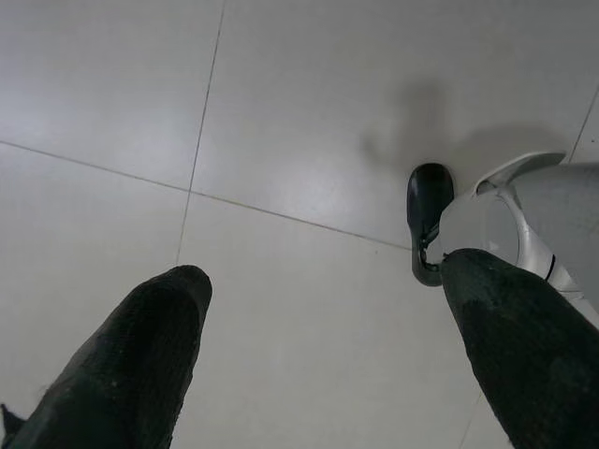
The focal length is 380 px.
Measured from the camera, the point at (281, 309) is 0.66m away.
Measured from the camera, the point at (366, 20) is 0.55m away.
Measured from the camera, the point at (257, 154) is 0.61m away.
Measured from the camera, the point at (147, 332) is 0.07m away.
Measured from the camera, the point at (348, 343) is 0.65m away.
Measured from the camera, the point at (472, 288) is 0.08m away.
